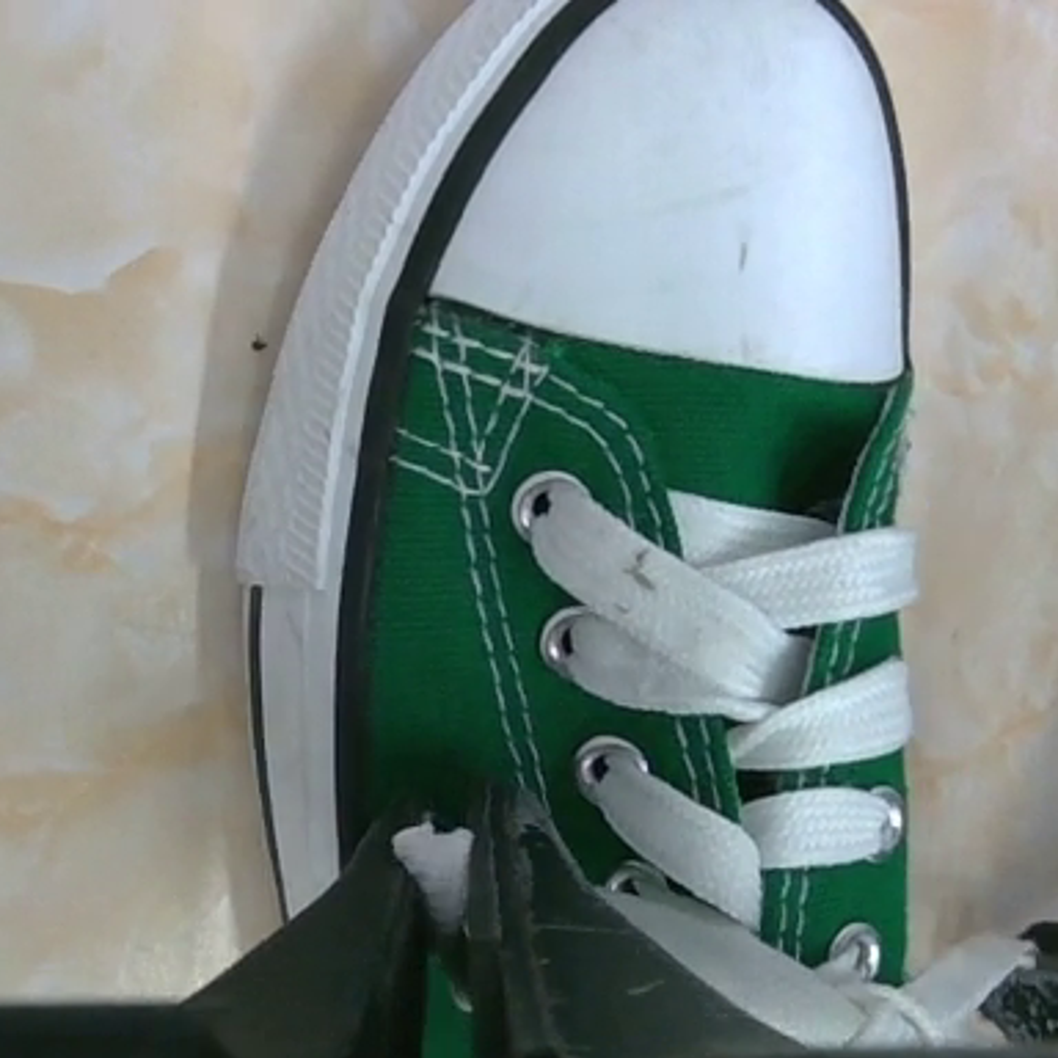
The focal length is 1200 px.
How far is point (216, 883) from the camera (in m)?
0.167
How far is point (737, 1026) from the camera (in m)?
0.082
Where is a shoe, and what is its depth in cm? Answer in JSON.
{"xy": [574, 552], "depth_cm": 13.6}
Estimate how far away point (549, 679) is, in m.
0.144
